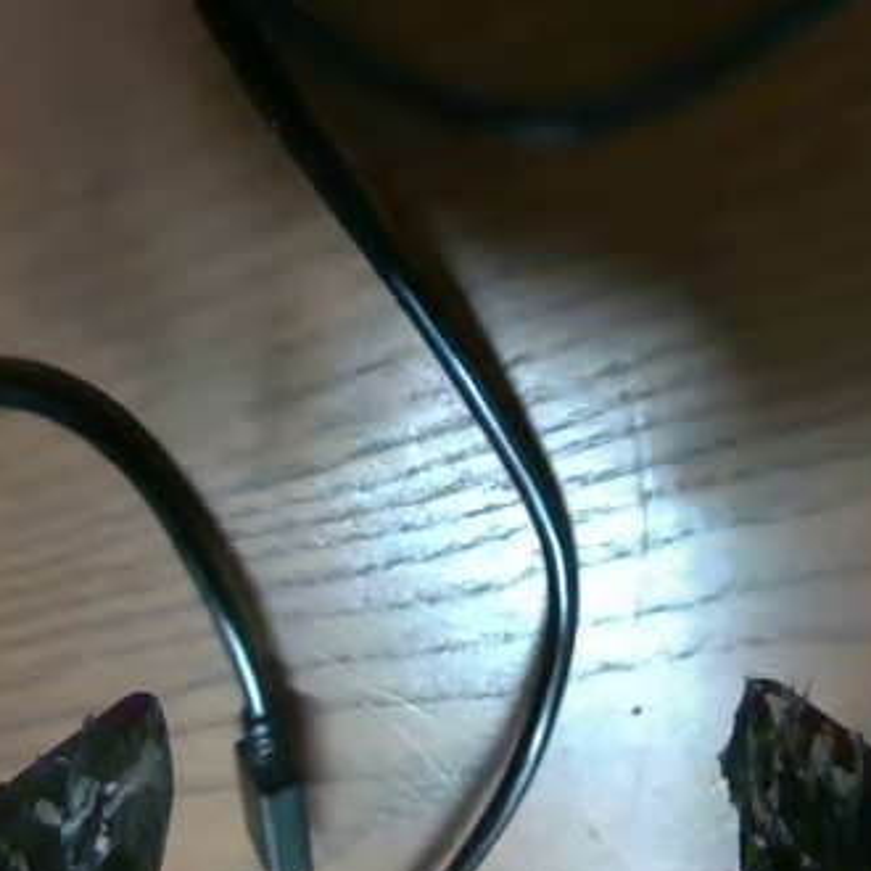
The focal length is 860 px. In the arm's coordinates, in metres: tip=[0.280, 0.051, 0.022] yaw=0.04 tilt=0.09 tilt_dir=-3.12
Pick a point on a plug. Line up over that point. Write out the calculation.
Plug: pixel (273, 790)
Where the gripper would land: (455, 608)
Gap right in the image ≈ -0.031 m
Gap up in the image ≈ -0.038 m
Image right, in the arm's axes = (cos(yaw), sin(yaw)) = (cos(0.04), sin(0.04)) = (0.999, 0.040)
Image up, in the arm's axes = (-sin(yaw), cos(yaw)) = (-0.040, 0.999)
Move = gap right × image right + gap up × image up = -0.031 × (0.999, 0.040) + (-0.038) × (-0.040, 0.999) = (-0.029, -0.039) m
Target = tip + move = (0.280, 0.051) + (-0.029, -0.039) = (0.251, 0.012) m
Length of the move = √((-0.029)² + (-0.039)²) = 0.049 m
Lined up to begin with (within 0.02 m)? 0.049 ≥ 0.02, so no
